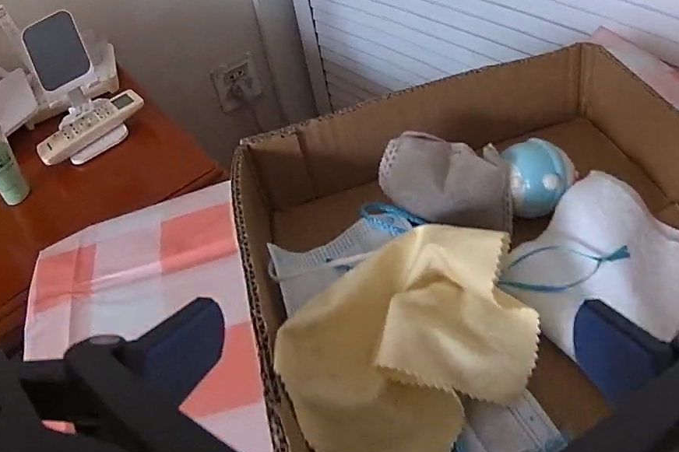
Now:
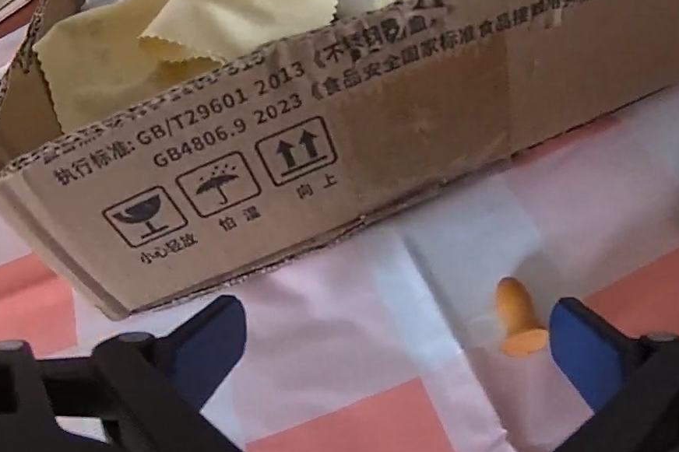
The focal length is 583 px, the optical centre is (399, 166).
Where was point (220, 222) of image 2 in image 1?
out of view
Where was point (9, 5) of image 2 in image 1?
[102, 141]
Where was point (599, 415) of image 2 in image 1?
on the gripper
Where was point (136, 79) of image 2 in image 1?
[367, 392]
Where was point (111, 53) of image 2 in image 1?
[337, 362]
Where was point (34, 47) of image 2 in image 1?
[274, 367]
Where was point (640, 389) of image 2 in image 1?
on the gripper
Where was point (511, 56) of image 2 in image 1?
out of view
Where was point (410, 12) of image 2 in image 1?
hidden
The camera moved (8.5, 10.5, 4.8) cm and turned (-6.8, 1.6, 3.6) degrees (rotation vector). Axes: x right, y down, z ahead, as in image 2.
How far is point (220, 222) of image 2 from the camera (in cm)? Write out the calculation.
Same point in image 1: out of view, so can't triangulate
Depth by eye ~ 16.9 cm
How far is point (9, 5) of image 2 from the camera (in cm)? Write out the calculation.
Same point in image 1: (102, 141)
Lens distortion: too large to triangulate
Depth by eye ~ 52.8 cm
